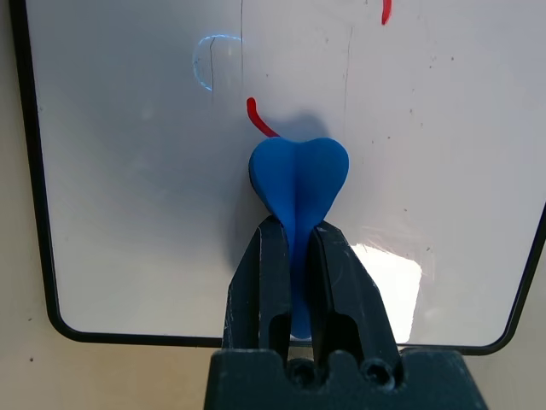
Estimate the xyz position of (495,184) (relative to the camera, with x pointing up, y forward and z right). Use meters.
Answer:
(0.009, 0.137, 0.094)

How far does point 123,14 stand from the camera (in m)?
0.11

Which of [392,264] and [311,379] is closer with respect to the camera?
[311,379]

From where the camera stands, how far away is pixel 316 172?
0.12 meters

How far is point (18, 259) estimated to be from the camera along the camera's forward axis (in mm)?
131

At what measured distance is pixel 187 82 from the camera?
12.1 cm

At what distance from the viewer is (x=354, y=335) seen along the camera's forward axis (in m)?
0.08

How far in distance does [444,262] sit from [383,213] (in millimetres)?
37

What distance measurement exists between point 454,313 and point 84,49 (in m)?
0.19

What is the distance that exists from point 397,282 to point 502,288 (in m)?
0.05

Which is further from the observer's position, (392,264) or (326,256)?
(392,264)

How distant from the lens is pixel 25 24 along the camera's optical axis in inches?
4.45

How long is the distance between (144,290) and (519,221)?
0.535 ft

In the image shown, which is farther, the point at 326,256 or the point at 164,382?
the point at 164,382

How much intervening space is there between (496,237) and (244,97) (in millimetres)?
122

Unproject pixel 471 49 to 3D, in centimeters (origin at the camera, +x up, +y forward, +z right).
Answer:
(5.7, 12.2, 7.5)

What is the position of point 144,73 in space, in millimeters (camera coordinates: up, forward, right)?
(47, 120, -44)

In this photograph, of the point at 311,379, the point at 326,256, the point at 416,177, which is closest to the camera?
the point at 311,379

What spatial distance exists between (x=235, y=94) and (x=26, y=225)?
9.6cm

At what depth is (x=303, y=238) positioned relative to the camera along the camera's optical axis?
11.3cm

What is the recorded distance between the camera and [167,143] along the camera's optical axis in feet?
0.41

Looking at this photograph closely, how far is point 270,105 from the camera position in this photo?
125mm

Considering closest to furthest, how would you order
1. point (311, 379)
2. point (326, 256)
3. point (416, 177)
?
point (311, 379), point (326, 256), point (416, 177)
